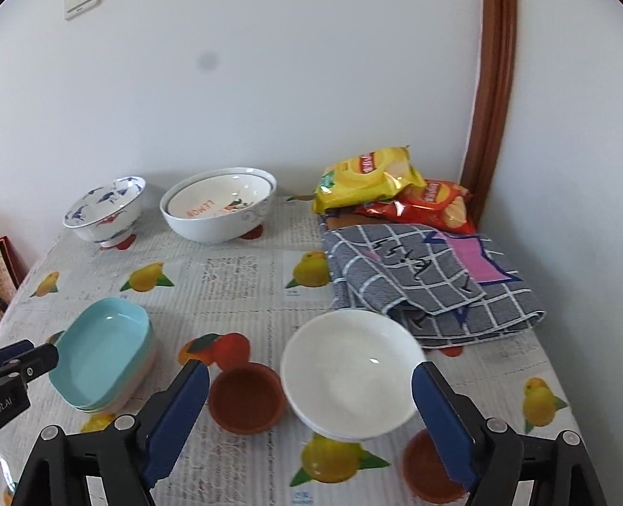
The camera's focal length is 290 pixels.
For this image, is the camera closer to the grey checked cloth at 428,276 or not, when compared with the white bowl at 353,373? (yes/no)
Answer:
no
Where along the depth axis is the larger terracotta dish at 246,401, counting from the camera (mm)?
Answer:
approx. 237 mm
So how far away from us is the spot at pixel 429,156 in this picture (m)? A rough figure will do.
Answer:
approx. 0.58 m
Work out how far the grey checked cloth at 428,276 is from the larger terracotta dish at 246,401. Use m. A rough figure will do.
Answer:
approx. 0.26 m
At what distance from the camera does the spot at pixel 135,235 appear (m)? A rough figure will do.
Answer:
approx. 0.48 m
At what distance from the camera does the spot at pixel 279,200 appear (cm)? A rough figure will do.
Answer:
approx. 57 cm
